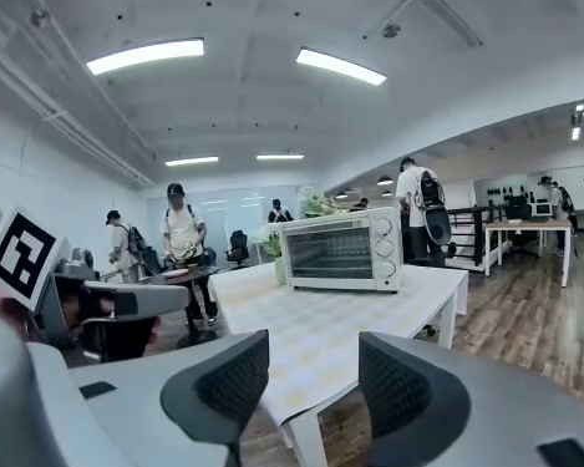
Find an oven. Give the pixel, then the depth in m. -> 341,250, 0.6 m
